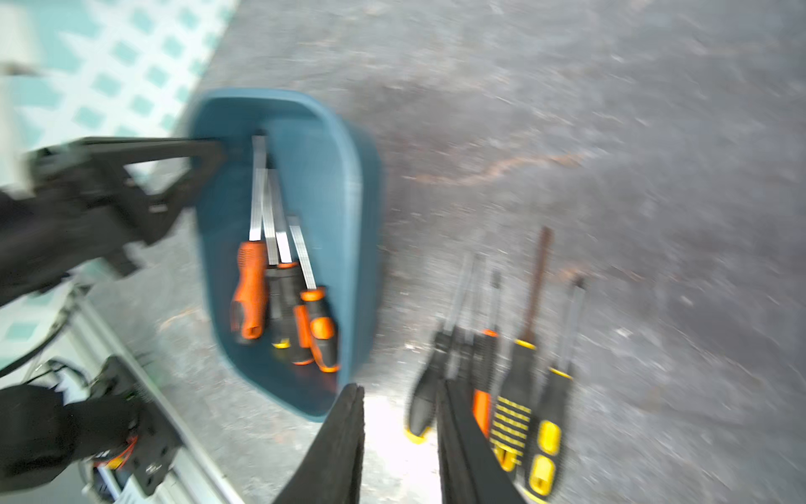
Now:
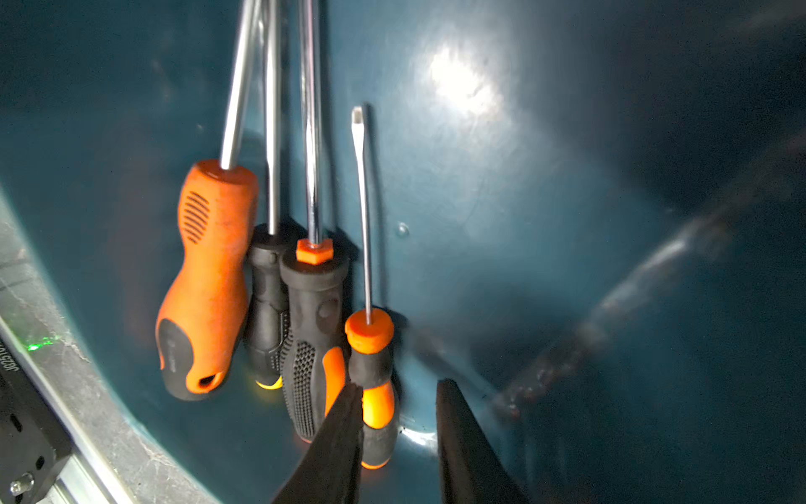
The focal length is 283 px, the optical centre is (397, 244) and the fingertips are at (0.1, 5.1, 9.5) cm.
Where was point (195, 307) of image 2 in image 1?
[246, 293]
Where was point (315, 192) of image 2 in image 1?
[285, 241]
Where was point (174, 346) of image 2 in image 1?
[238, 312]
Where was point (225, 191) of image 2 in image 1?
[254, 246]
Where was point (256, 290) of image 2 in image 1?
[269, 287]
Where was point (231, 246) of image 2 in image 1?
[257, 266]
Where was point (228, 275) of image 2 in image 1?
[257, 278]
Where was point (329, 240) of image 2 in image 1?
[295, 260]
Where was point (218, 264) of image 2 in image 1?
[253, 273]
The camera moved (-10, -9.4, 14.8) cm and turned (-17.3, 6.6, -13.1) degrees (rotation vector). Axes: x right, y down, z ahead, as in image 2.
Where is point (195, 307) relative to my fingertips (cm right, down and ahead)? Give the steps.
Match in image 1: (246, 293)
Lens distortion: small
Corrected for the turn = (246, 293) rotated by (17.3, -6.6, 13.1) degrees = (201, 165)
Disparity in y = 165 - 307 = -142 px
Pixels from centre = 165 - 244 = -79 px
Depth = (focal length · move down - pixels from centre · move ahead) / disparity = (283 · (-9.4) - (-79) · 14.8) / (-142) = (-2660.2 - (-1169.2)) / (-142) = -1491 / (-142) = 10.5 cm
Right of the camera = (x - centre x) · depth / focal length = (195 - 397) · 10.5 / 283 = -7.5 cm
Down from the camera = (y - centre y) · depth / focal length = (307 - 244) · 10.5 / 283 = 2.3 cm
From the fingertips = (right, down, depth) - fingertips = (-7.5, 2.3, 10.5) - (0.1, 5.1, 9.5) = (-7.6, -2.8, 1.0) cm
Between the fingers? no
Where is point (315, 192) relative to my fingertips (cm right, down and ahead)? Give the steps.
Match in image 1: (285, 241)
Lens distortion: small
Corrected for the turn = (285, 241) rotated by (17.3, -6.6, 13.1) degrees = (251, 117)
Disparity in y = 117 - 192 = -75 px
Pixels from centre = 117 - 244 = -127 px
Depth = (focal length · move down - pixels from centre · move ahead) / disparity = (283 · (-9.4) - (-127) · 14.8) / (-75) = (-2660.2 - (-1879.6)) / (-75) = -780.6 / (-75) = 10.4 cm
Right of the camera = (x - centre x) · depth / focal length = (315 - 397) · 10.4 / 283 = -3.0 cm
Down from the camera = (y - centre y) · depth / focal length = (192 - 244) · 10.4 / 283 = -1.9 cm
From the fingertips = (right, down, depth) - fingertips = (-3.0, -1.9, 10.4) - (0.1, 5.1, 9.5) = (-3.1, -7.0, 0.9) cm
Between the fingers? no
